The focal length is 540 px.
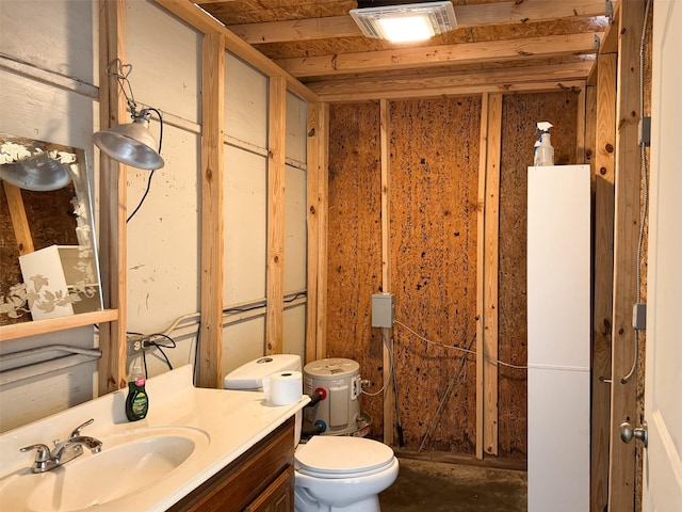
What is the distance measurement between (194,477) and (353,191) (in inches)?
108

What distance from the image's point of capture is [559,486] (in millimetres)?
2771

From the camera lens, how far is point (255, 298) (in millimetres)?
3053

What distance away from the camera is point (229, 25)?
2.88 m

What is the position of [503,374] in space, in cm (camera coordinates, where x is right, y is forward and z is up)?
(108, 360, -79)

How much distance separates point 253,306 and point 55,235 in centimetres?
143

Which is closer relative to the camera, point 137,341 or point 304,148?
point 137,341

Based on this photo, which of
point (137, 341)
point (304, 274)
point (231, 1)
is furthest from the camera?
point (304, 274)

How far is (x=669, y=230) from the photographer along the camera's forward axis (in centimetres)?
108

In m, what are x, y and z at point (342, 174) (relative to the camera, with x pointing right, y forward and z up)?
(0.01, 3.90, 0.59)

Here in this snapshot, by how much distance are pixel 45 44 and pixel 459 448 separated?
3305 millimetres

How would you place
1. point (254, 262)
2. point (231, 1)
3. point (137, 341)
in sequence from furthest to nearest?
point (254, 262)
point (231, 1)
point (137, 341)

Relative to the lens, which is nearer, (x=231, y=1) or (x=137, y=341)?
(x=137, y=341)

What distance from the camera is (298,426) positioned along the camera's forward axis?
2.59 m

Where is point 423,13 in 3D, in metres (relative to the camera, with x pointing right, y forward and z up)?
(0.36, 2.34, 1.05)

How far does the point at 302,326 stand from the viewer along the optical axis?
3.73m

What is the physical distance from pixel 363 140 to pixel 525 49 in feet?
4.10

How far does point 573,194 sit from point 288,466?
1913 mm

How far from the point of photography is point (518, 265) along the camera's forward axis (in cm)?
357

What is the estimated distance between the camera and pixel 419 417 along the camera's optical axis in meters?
3.78

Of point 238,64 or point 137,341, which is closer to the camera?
point 137,341

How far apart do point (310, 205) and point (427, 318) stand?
1129mm

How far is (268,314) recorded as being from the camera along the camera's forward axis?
314 cm
